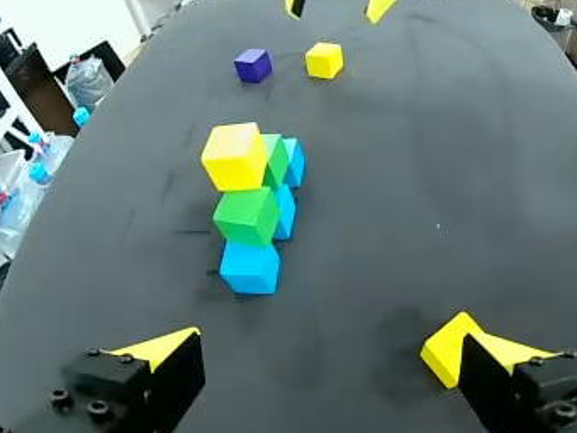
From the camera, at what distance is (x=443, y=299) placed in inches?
8.47

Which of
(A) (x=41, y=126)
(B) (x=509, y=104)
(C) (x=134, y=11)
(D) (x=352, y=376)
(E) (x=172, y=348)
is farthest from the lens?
(C) (x=134, y=11)

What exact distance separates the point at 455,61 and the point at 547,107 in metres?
0.124

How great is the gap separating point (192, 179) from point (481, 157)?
0.267 meters

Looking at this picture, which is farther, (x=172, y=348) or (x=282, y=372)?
(x=282, y=372)

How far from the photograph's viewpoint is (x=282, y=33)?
48.3 centimetres

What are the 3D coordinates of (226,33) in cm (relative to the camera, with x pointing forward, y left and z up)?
(53.0, 10.9, 30.0)

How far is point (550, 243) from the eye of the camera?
0.699 feet

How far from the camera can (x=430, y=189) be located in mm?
268

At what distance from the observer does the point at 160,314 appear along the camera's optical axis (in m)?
0.259

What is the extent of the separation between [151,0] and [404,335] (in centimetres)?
341.3

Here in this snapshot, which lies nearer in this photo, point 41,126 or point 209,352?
point 209,352

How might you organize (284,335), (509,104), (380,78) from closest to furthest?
(284,335) → (509,104) → (380,78)

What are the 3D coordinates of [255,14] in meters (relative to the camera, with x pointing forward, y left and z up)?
(0.555, 0.067, 0.352)

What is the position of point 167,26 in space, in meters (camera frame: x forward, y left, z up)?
(0.641, 0.264, 0.390)

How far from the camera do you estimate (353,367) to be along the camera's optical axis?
20.6 centimetres

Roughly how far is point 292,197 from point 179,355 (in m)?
0.211

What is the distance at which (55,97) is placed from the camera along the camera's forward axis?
1.540 meters

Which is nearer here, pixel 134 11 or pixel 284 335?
pixel 284 335

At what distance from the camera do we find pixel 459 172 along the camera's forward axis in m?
0.270

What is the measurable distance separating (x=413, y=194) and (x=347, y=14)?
1.191 ft

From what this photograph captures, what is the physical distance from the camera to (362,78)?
0.371m

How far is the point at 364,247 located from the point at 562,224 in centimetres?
16.1
